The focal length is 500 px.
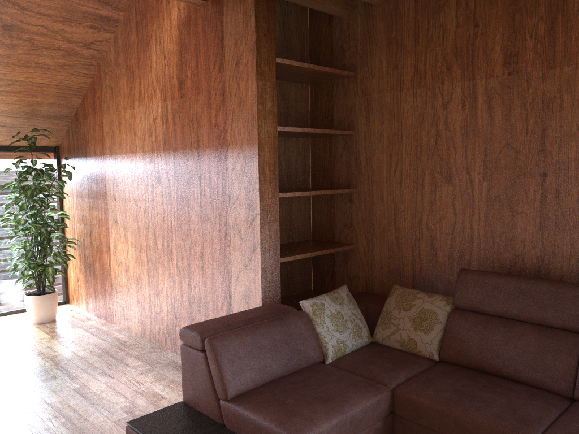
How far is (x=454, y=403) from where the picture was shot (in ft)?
6.88

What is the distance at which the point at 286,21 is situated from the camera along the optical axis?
3.39m

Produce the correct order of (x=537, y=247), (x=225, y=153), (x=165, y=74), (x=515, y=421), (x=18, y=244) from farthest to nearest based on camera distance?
(x=18, y=244)
(x=165, y=74)
(x=225, y=153)
(x=537, y=247)
(x=515, y=421)

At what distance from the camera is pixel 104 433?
98.2 inches

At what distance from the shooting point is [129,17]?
144 inches

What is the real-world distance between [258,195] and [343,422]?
1.27 metres

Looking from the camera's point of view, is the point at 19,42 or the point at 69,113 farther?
the point at 69,113

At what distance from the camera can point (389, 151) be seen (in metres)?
3.13

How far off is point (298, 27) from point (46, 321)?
324 centimetres

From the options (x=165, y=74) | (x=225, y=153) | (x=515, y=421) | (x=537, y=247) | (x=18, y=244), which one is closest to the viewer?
(x=515, y=421)

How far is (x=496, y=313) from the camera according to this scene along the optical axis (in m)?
2.46

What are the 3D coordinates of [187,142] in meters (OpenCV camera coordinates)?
(-0.71, -0.50, 3.24)

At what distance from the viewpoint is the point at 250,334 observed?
2346mm

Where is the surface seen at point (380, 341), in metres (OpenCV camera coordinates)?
(0.46, 0.68, 2.78)

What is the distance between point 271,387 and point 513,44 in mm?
2064

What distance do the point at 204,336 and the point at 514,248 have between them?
164cm

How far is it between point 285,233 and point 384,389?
1483 mm

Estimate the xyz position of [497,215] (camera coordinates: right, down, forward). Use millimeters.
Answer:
(1066, -23, 2677)

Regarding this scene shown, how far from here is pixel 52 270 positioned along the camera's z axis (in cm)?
421

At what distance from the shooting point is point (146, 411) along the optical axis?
272 cm

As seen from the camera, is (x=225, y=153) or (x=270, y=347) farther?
(x=225, y=153)

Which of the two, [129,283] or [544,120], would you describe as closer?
[544,120]

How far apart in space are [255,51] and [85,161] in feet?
7.95
